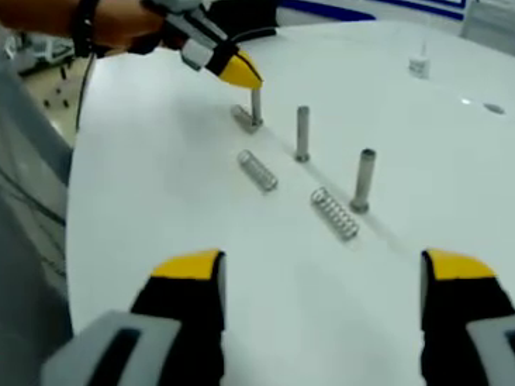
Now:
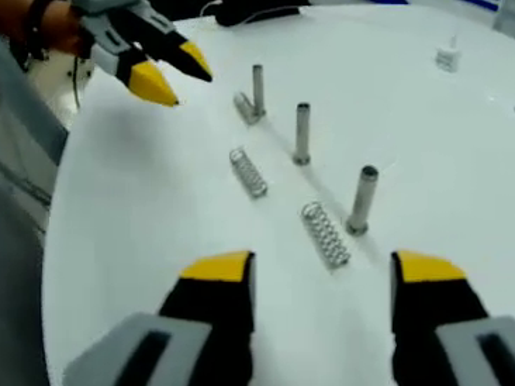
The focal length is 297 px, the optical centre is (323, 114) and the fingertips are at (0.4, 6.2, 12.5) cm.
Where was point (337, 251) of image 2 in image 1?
[346, 226]
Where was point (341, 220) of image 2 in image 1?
[345, 202]
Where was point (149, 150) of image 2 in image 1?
[160, 155]
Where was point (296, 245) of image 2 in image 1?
[307, 227]
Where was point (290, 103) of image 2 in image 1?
[284, 112]
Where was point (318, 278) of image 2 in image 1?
[331, 249]
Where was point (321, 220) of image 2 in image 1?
[329, 202]
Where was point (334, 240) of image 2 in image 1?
[342, 217]
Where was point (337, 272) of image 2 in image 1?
[348, 243]
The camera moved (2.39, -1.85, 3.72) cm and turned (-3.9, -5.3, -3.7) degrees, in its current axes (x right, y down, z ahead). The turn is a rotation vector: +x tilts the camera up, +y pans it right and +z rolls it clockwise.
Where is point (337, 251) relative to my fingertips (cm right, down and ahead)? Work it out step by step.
Match in image 1: (346, 226)
Lens distortion: too large to triangulate
Estimated depth ≈ 18.2 cm
Right of the camera ≈ 0.9 cm
Down from the camera ≈ 9.1 cm
From the fingertips = (right, down, depth) − fingertips = (0.9, 9.1, 18.2) − (0.4, 6.2, 12.5) = (0.5, 2.9, 5.7) cm
Between the fingers? no
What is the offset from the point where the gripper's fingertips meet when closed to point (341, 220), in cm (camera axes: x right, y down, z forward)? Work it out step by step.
Match in image 1: (345, 202)
Lens distortion: small
Corrected for the turn = (345, 202) rotated by (3.9, 5.3, 3.7) degrees = (367, 183)
Parallax in y = 183 − 220 = -37 px
Pixels from centre = 183 − 114 = 69 px
Depth = (focal length × move down − pixels from centre × move ahead) ÷ parallax = (297 × (-1.85) − 69 × 3.72) ÷ (-37) = (-549.45 − 256.68) ÷ (-37) = -806.13 ÷ (-37) = 21.8 cm
Right of the camera ≈ 1.3 cm
Down from the camera ≈ 8.1 cm
From the fingertips = (right, down, depth) − fingertips = (1.3, 8.1, 21.8) − (0.4, 6.2, 12.5) = (0.9, 1.9, 9.3) cm
Between the fingers? no
